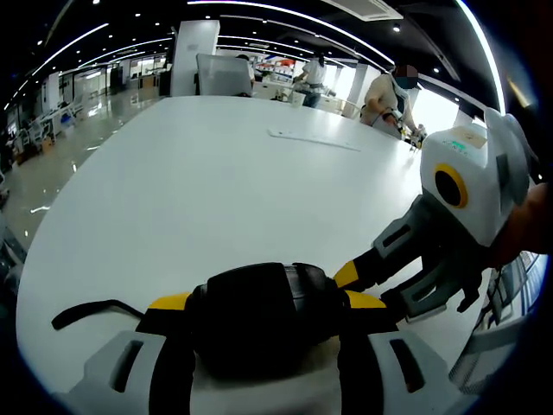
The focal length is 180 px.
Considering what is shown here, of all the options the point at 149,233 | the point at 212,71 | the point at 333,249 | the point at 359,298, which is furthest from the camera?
the point at 212,71

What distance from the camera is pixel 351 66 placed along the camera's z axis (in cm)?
396.3

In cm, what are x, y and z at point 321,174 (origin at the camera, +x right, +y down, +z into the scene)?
(9.4, -7.3, 34.1)

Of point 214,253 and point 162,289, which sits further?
point 214,253

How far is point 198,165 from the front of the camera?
11.08 inches

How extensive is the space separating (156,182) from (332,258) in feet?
0.857

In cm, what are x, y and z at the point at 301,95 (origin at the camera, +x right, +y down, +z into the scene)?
(14.2, -59.5, 79.4)

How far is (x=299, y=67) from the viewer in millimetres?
4147

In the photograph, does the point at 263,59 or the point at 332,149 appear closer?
the point at 332,149

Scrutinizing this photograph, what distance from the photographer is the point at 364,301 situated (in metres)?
0.086

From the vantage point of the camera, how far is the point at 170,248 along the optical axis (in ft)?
0.535

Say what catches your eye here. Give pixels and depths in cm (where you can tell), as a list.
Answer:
- thin black strap (87,312)
- tape measure (263,316): 7.0 cm

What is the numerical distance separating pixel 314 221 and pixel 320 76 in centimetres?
271.7

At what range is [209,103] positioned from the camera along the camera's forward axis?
2.159 ft

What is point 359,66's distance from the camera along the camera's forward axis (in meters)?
3.778

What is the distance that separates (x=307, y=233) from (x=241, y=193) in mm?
104

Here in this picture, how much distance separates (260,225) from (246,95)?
1.175m

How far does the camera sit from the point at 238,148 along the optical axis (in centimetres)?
35.3
